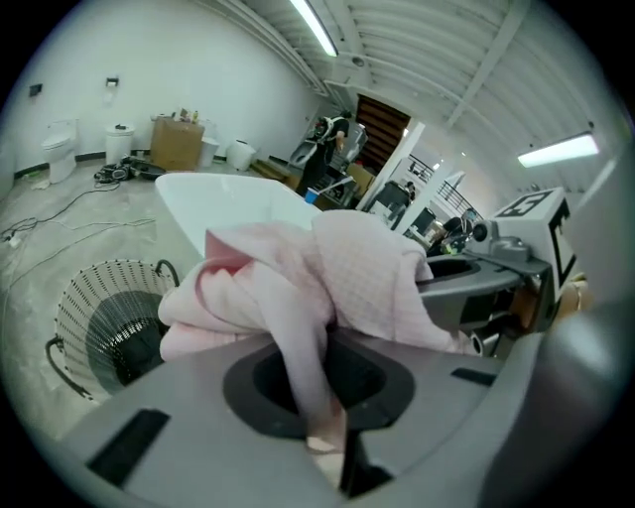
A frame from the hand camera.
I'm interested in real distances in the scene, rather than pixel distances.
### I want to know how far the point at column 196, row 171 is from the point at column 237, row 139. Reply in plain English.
The point at column 196, row 171 and the point at column 237, row 139 sit about 1.41 m from each other.

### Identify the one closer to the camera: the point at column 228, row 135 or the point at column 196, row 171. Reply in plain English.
Between the point at column 228, row 135 and the point at column 196, row 171, the one that comes first in depth is the point at column 196, row 171.

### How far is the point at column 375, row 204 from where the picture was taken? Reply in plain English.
From the viewpoint of this photo, the point at column 375, row 204 is 2.28 m away.

